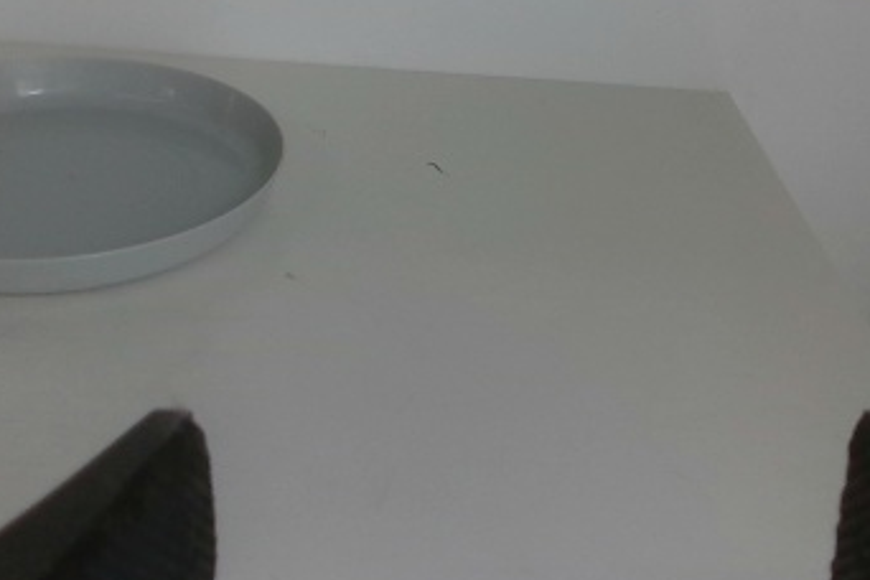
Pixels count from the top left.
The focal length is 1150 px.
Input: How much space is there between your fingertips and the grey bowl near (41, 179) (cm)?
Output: 42.4 centimeters
